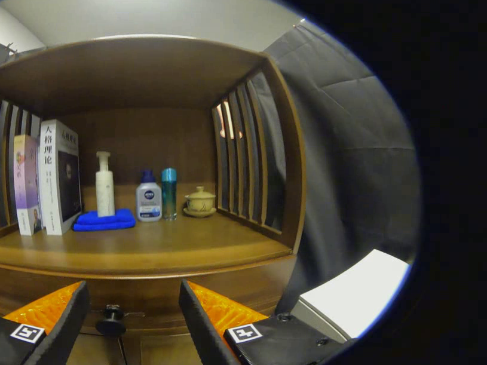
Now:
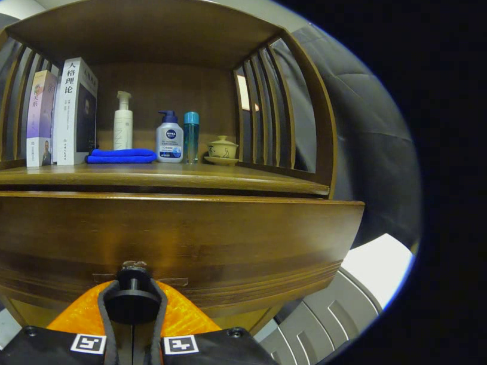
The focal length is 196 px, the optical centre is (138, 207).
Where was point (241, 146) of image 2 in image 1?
[219, 193]
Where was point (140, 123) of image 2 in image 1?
[121, 177]
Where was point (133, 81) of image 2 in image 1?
[112, 131]
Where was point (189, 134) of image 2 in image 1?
[167, 191]
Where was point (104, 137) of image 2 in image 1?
[89, 193]
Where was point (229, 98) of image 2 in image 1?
[207, 140]
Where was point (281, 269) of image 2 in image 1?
hidden
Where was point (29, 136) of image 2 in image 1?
[18, 206]
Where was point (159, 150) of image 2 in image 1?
[139, 212]
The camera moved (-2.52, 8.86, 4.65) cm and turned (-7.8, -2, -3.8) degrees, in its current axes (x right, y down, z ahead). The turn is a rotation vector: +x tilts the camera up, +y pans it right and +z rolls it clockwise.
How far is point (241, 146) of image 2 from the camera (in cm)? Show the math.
Same point in image 1: (219, 193)
Lens distortion: too large to triangulate
Estimated depth ≈ 45.7 cm
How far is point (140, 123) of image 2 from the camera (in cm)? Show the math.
Same point in image 1: (121, 177)
Lens distortion: too large to triangulate
Estimated depth ≈ 48.5 cm
